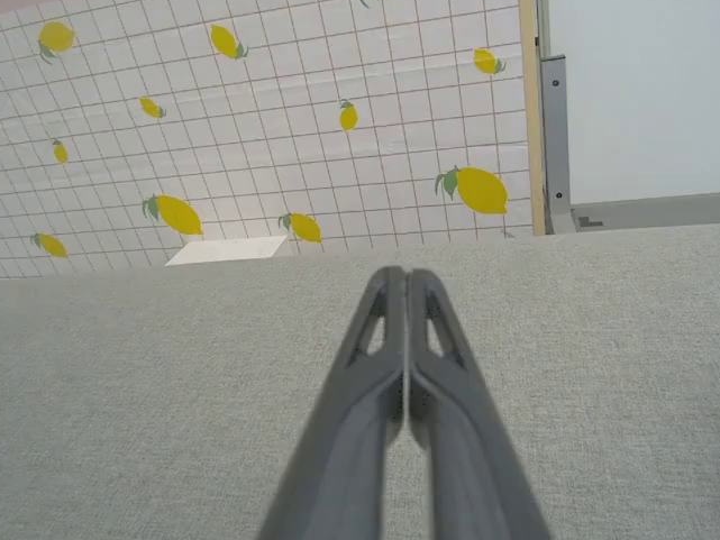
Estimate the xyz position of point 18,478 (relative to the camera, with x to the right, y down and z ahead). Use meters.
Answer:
(-0.182, 0.112, 0.309)

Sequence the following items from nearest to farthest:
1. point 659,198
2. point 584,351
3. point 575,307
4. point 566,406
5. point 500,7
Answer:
point 566,406
point 584,351
point 575,307
point 500,7
point 659,198

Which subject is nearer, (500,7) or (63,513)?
(63,513)

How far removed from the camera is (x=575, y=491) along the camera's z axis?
9.17 inches

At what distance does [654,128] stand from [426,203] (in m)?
0.45

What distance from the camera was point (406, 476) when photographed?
0.25 m

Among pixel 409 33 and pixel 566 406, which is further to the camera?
pixel 409 33

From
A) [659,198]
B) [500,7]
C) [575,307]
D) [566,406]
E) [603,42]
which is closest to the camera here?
[566,406]

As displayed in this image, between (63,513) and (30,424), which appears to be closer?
(63,513)

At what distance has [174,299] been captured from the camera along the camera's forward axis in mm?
459

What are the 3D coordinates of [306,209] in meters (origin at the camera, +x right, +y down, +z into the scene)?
(-0.098, -0.113, 1.029)

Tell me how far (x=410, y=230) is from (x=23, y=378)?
698 millimetres

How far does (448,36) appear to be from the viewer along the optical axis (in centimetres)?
80.7

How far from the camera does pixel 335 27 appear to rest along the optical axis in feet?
2.76

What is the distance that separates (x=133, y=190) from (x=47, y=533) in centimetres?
92.6

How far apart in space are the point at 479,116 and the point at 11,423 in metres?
0.73

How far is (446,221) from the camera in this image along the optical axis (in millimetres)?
968

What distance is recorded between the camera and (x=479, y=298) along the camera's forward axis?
1.220 ft

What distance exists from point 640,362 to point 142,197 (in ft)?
3.35

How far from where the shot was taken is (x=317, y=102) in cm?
91.2

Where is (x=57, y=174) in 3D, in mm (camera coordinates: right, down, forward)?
(-606, -193, 1127)

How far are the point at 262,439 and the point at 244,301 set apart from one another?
0.508 ft

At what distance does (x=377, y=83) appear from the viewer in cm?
87.1
